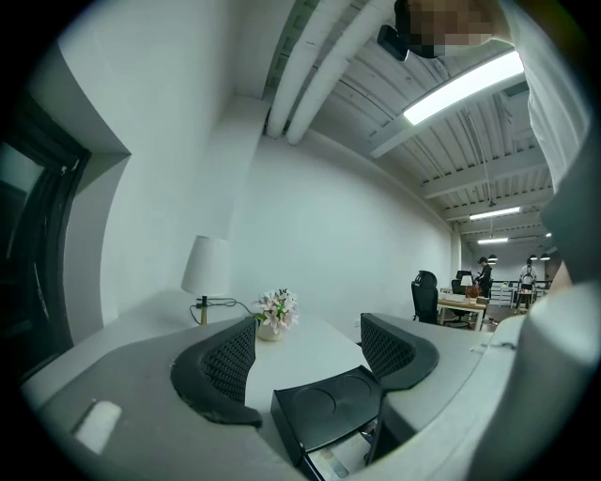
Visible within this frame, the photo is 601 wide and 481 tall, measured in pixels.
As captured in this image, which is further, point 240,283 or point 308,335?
point 240,283

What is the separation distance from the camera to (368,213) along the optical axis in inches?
66.92

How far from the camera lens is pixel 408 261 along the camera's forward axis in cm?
201.3

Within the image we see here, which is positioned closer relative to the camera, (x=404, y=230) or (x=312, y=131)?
(x=312, y=131)

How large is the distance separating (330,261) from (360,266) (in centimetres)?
43.4

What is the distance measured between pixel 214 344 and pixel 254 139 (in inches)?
55.19

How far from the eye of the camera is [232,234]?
110.5 cm

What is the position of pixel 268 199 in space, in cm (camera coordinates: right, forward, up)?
(-31.5, 124.1, 37.8)

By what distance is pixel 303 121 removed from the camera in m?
1.080

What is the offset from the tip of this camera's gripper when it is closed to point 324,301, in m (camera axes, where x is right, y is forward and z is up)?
(0.219, 1.290, -0.574)

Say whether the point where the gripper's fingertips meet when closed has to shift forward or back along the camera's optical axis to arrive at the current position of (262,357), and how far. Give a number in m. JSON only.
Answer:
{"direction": "forward", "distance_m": 0.280}

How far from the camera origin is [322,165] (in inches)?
58.47

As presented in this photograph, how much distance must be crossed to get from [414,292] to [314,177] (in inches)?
68.14

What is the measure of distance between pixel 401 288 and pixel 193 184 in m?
2.837

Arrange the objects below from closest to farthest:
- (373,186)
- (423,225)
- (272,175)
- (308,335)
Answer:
(308,335), (272,175), (373,186), (423,225)

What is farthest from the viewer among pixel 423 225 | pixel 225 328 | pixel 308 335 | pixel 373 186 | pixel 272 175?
pixel 423 225

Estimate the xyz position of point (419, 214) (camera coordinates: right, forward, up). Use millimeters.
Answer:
(2267, 2275, 513)

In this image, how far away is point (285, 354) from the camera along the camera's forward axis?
429mm

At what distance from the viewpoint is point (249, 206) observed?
3.851 feet

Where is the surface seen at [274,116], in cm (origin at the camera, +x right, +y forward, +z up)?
(-26.0, 105.5, 115.6)

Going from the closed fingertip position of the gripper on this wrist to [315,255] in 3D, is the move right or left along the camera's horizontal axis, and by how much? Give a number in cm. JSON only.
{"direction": "right", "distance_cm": 12.4}

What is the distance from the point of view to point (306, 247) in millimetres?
1356

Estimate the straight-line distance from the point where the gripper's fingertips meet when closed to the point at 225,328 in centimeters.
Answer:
6.7

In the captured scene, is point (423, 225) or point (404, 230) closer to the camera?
point (404, 230)

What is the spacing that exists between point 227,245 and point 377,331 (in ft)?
1.530

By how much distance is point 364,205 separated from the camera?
1.686 meters

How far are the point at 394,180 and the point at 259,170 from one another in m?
2.061
